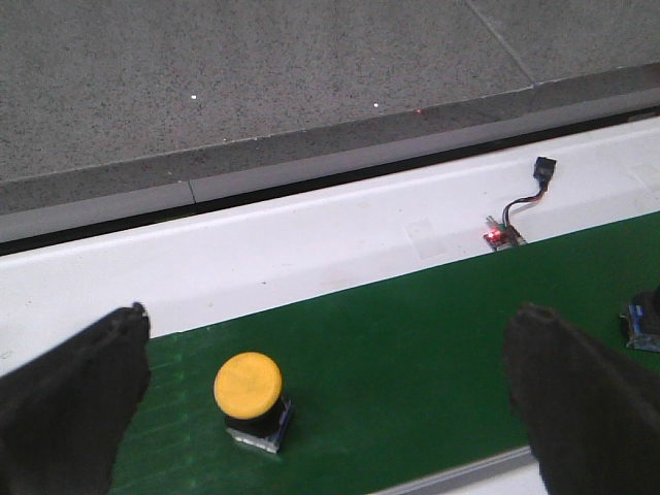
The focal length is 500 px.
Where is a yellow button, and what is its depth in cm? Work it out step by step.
Position in the image: (249, 381)
Edge pixels: (223, 410), (272, 361)
Size in the image = √((272 - 223)² + (410 - 361)²) = 69 px
Real size ≈ 3.6 cm
Depth = focal length × real size / size in the image = 500 × 3.6 / 69 = 26.1 cm
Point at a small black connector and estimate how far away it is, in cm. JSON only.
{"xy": [543, 167], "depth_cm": 57.2}
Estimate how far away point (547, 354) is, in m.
0.09
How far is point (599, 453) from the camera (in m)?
0.07
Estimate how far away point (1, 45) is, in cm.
59.0
